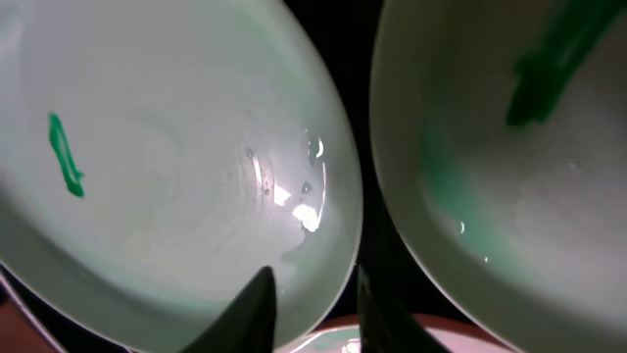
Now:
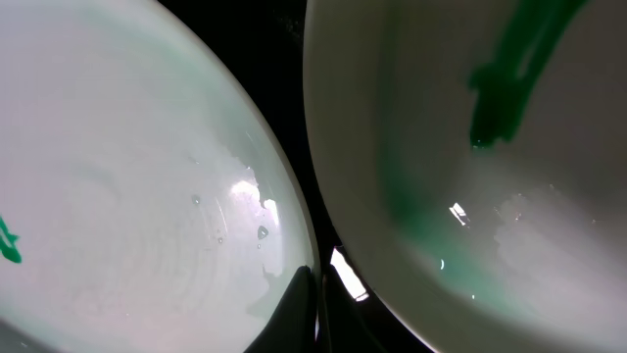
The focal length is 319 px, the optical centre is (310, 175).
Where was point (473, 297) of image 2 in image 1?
[486, 260]
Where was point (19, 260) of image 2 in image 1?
[81, 194]
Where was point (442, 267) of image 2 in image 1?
[462, 230]
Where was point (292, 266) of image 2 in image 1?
[327, 217]
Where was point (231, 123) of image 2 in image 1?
[292, 82]
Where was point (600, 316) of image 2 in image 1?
[595, 285]
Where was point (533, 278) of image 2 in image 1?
[542, 248]
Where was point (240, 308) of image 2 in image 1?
[274, 251]
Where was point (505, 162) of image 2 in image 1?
[534, 140]
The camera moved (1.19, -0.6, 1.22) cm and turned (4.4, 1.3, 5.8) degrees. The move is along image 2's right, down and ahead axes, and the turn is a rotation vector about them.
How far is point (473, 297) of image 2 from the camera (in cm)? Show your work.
Same point in image 1: (486, 260)
Lens distortion: small
Corrected for the turn = (486, 260) rotated by (-4.4, -1.3, -5.8) degrees = (489, 267)
Parallax in y = 267 - 297 = -30 px
Pixels from centre = 267 - 175 = 92 px
Depth = (focal length · move down - pixels from centre · move ahead) / parallax = (319 · (-0.6) - 92 · 1.22) / (-30) = (-191.4 - 112.24) / (-30) = -303.64 / (-30) = 10.1 cm
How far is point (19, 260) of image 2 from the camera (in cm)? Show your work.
Same point in image 1: (81, 194)
Lens distortion: small
Corrected for the turn = (81, 194) rotated by (-4.4, -1.3, -5.8) degrees = (72, 243)
Parallax in x = 72 - 19 = 53 px
Pixels from centre = 72 - 310 = -238 px
Depth = (focal length · move right - pixels from centre · move ahead) / parallax = (319 · 1.19 - (-238) · 1.22) / 53 = (379.61 - (-290.36)) / 53 = 669.97 / 53 = 12.6 cm
